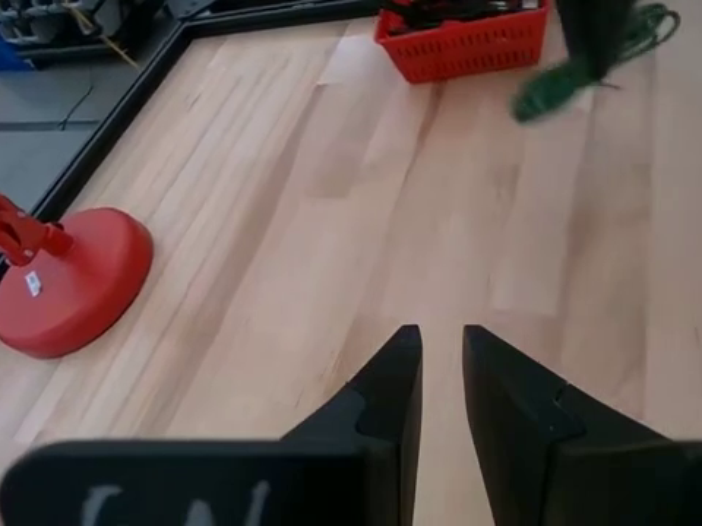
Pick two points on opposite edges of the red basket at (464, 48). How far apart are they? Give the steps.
True size ≈ 13.7 cm
Opposite edges: (384, 47), (543, 37)
Size in pixels = √((543 − 384)² + (47 − 37)²) = 159 px
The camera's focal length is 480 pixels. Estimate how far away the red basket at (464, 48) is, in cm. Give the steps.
Distance = focal length × true size / size in pixels = 480 × 13.7 / 159 = 41.4 cm
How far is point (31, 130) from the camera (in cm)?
267.0
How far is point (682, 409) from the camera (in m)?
0.250
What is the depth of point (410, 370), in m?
0.081
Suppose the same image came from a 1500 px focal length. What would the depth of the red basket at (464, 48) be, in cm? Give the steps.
Distance = focal length × true size / size in pixels = 1500 × 13.7 / 159 = 129.2 cm
